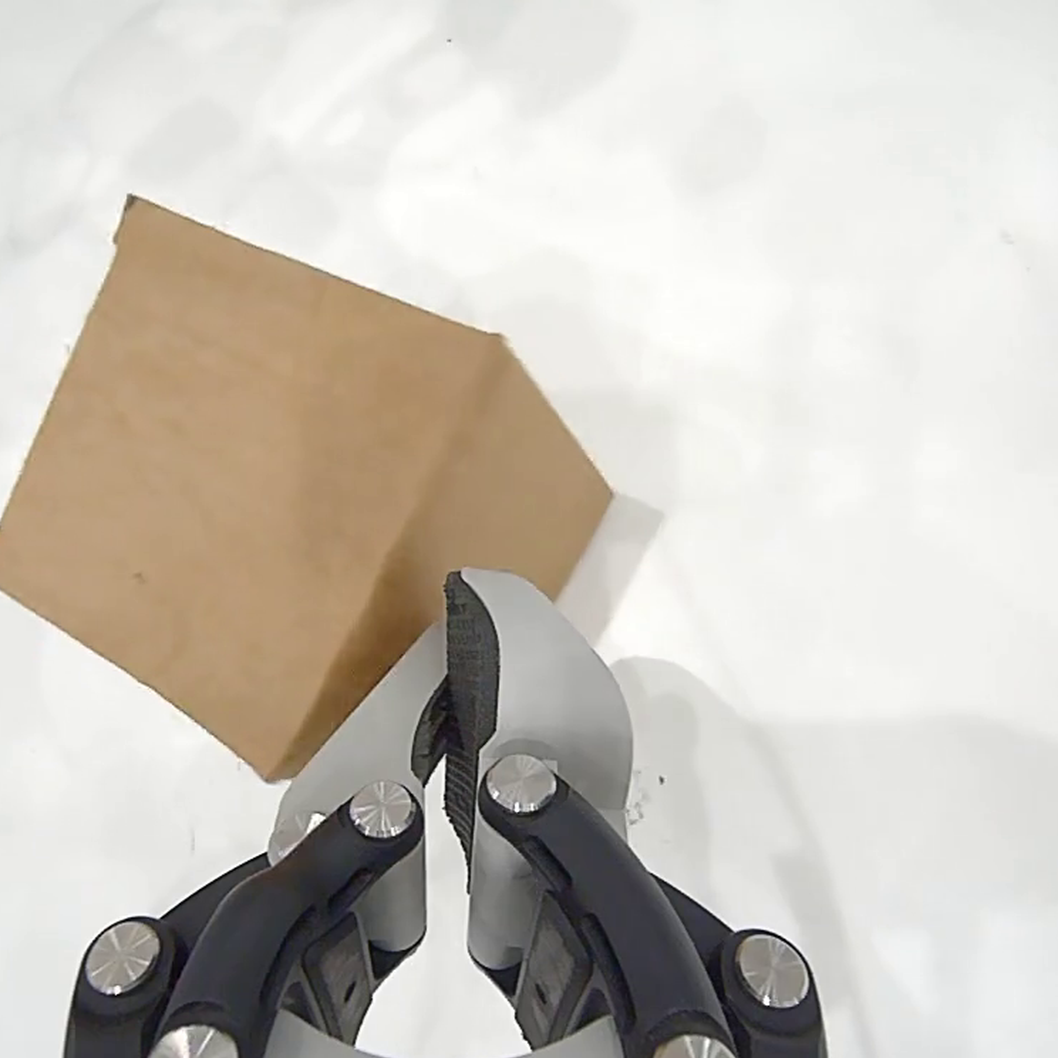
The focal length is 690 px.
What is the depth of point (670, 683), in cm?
16.8
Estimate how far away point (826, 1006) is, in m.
0.145
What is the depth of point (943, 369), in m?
0.150
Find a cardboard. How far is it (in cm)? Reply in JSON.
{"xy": [263, 467], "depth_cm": 11.9}
